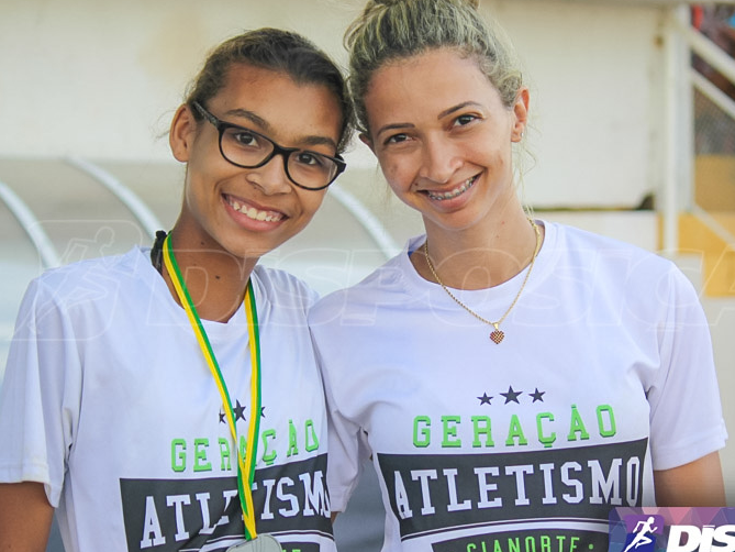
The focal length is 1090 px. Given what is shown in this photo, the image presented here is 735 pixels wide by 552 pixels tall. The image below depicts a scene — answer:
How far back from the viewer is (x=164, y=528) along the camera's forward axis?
1877mm

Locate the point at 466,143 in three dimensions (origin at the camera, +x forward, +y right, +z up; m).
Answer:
(1.97, 0.18, 0.24)

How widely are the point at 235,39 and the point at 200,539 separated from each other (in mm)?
941

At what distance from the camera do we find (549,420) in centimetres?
191

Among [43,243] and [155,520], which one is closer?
[155,520]

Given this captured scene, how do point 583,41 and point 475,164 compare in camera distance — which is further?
point 583,41

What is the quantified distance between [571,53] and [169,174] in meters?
2.59

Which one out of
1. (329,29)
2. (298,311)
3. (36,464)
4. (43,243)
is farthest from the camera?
(329,29)

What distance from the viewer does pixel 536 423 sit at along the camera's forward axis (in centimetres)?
191

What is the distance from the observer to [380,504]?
4.29 meters

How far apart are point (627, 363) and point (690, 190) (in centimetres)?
523

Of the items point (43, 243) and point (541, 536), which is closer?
point (541, 536)

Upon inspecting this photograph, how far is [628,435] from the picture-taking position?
190cm

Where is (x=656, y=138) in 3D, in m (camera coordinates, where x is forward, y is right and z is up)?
(6.74, 1.80, 0.86)

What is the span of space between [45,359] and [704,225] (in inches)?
218

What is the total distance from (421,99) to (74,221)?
311 centimetres

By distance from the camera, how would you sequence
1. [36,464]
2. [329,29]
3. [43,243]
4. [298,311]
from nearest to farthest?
[36,464], [298,311], [43,243], [329,29]

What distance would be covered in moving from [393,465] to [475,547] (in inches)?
7.9

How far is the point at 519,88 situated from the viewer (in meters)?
2.11

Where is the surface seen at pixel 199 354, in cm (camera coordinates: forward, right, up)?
(200, -30, -14)

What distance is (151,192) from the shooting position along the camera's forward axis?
514 cm

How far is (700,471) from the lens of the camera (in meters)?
1.95

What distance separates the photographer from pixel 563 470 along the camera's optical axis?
1894 millimetres
